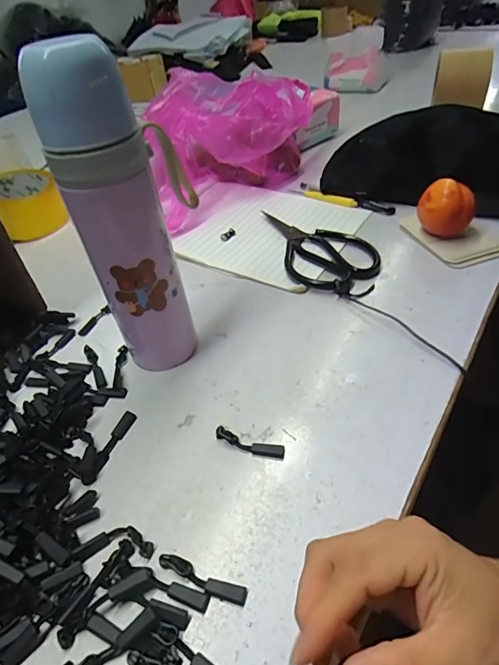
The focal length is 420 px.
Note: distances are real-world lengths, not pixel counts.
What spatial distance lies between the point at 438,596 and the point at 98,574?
0.193m

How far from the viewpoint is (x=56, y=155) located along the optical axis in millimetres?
255

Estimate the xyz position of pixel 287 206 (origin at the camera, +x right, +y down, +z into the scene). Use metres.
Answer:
(0.051, -0.169, 0.567)

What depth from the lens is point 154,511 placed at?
0.944ft

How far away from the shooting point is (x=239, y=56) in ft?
4.127

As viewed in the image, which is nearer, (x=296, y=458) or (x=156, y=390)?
(x=296, y=458)

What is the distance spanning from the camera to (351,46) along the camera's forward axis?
34.34 inches

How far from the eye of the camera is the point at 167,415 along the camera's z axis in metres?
0.347

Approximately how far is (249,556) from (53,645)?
0.119 meters

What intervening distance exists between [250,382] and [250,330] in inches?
2.62

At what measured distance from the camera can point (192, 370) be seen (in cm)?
38.1

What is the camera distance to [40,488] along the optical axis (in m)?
0.300

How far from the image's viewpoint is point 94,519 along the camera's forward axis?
0.948 feet

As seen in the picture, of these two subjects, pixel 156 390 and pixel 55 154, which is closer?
pixel 55 154

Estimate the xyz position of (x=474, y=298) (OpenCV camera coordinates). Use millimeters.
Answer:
(215, -32, 406)

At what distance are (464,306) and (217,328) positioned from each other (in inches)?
9.26

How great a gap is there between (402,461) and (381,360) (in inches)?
3.71

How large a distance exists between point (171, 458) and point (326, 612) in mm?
165

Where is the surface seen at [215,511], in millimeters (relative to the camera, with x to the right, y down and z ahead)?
(-23, 120, 285)

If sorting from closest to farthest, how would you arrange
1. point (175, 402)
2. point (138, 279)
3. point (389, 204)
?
point (138, 279) → point (175, 402) → point (389, 204)

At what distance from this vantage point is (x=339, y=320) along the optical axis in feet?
1.327

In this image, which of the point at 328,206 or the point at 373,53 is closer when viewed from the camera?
the point at 328,206

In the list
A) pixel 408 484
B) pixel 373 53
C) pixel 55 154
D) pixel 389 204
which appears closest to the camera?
pixel 55 154
